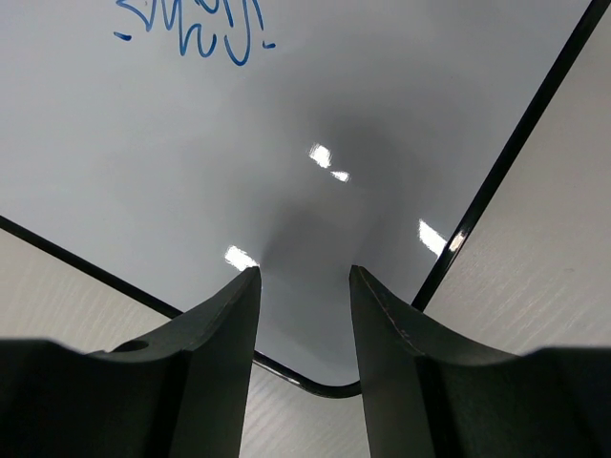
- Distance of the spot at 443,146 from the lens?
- 153 mm.
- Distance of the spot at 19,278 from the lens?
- 185 mm.
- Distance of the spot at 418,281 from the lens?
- 158 mm.
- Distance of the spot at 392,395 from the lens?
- 82 mm.
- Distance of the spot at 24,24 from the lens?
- 164 mm.
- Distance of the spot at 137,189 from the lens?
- 169 mm.
